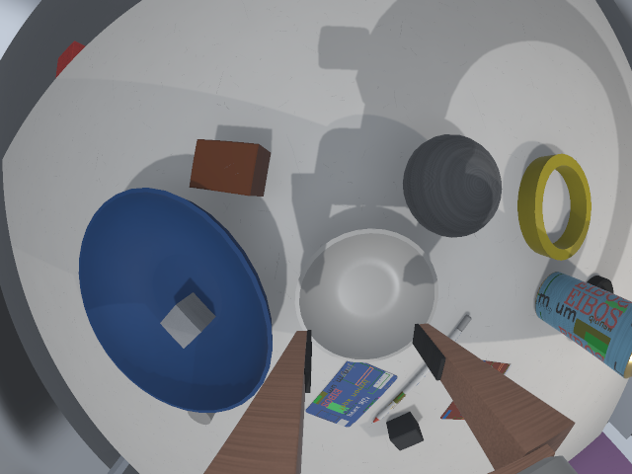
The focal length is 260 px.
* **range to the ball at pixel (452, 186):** 119 millimeters
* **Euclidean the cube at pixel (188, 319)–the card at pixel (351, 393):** 162 millimeters
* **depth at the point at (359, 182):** 183 millimeters
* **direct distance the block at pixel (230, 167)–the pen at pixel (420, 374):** 233 millimeters
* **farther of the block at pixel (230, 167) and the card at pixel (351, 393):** the card
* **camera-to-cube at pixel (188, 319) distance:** 173 millimeters
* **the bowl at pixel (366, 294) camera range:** 191 millimeters
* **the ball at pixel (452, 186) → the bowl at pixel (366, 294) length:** 107 millimeters
